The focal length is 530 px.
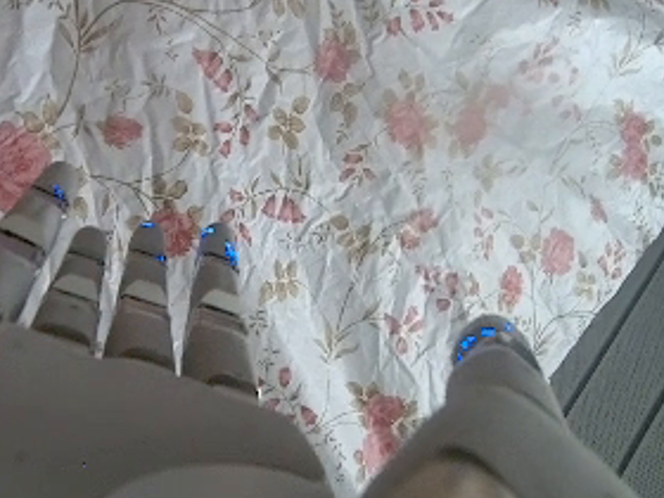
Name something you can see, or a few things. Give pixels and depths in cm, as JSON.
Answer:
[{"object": "floral curtain", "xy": [442, 5], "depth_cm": 68.8}]

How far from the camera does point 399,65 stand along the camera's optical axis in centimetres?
66.9

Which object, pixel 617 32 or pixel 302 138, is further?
pixel 617 32

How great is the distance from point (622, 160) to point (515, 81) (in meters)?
0.231

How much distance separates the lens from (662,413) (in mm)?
1492

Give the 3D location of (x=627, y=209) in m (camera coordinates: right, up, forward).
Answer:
(0.411, 0.054, 0.894)

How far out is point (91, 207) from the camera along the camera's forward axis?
52.3 cm

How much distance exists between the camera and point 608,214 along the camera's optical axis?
0.873m

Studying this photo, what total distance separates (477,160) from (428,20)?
0.175 m

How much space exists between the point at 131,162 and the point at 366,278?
31.1 cm

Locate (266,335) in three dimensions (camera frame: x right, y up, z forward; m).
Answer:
(-0.080, -0.093, 0.616)

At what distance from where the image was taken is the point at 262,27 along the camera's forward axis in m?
0.597

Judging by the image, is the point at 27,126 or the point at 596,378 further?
the point at 596,378

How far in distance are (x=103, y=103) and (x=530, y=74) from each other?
55.5 centimetres

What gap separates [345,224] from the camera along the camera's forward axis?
0.664m

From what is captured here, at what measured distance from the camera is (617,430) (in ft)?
4.967

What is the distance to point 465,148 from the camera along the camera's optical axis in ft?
2.387
